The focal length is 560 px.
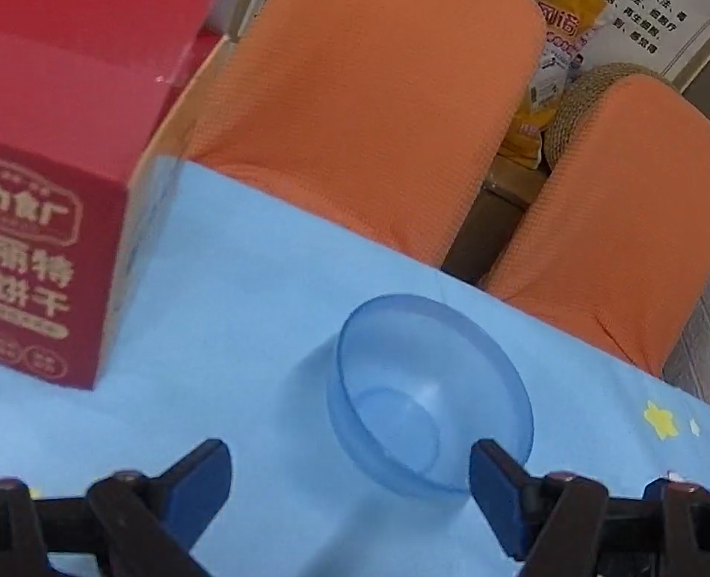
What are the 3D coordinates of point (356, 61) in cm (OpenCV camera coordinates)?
(0.1, -28.8, 66.8)

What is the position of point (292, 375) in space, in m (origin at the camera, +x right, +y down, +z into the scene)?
(-0.029, 0.040, 0.256)

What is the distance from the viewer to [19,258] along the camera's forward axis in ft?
0.50

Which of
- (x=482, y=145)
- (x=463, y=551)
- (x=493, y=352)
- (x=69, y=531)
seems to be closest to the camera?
(x=69, y=531)

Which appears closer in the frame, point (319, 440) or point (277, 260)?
point (319, 440)

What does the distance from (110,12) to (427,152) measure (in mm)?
601

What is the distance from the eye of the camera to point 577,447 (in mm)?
309

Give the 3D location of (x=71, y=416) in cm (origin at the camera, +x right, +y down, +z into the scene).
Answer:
(-11.2, 4.9, 19.4)

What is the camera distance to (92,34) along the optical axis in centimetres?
12.9

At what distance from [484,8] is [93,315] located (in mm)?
635

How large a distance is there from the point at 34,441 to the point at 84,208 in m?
0.10

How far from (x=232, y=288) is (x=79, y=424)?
0.11 m

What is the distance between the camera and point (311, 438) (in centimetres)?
23.9

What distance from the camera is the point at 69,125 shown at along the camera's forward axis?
13.0cm

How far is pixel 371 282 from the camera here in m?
0.32

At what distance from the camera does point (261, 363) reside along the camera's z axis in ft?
0.83

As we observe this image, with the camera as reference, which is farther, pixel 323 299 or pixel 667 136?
pixel 667 136

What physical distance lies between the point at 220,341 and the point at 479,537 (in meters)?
0.15

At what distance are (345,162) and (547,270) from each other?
347 millimetres

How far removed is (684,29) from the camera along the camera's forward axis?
3.217ft

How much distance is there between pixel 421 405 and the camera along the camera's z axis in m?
0.28

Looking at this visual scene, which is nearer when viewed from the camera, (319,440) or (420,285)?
(319,440)

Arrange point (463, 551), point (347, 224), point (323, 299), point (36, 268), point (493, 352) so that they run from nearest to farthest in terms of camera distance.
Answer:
1. point (36, 268)
2. point (463, 551)
3. point (493, 352)
4. point (323, 299)
5. point (347, 224)
